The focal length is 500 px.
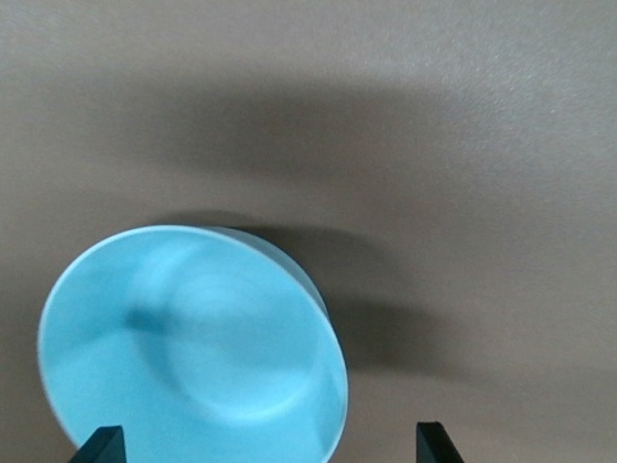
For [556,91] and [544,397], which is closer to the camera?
[556,91]

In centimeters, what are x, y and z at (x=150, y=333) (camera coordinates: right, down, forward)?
(-7.5, 4.8, 23.0)

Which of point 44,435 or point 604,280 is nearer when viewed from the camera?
point 604,280

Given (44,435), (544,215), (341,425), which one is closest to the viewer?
(341,425)

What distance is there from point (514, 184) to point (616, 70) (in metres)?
0.052

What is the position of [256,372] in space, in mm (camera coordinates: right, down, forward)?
(-25, 66, 228)

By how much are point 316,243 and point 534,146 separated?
94 millimetres

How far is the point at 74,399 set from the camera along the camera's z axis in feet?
0.647

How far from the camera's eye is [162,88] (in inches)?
8.22

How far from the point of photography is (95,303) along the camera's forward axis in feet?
0.683

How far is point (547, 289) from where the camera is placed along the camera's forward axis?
0.202 metres

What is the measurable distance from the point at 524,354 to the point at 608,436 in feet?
0.176

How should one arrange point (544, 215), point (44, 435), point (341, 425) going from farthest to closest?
point (44, 435) > point (544, 215) > point (341, 425)

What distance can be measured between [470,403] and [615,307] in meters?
0.072

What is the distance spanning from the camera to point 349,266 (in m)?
0.214

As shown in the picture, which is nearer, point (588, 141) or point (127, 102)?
point (588, 141)

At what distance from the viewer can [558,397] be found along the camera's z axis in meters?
0.211

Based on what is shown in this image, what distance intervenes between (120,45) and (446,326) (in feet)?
0.596

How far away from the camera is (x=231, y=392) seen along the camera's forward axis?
231 mm

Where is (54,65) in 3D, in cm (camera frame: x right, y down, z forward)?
(-10.9, -7.1, 21.4)

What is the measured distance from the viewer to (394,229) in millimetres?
207

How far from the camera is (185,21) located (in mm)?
202

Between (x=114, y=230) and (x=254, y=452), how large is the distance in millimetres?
118
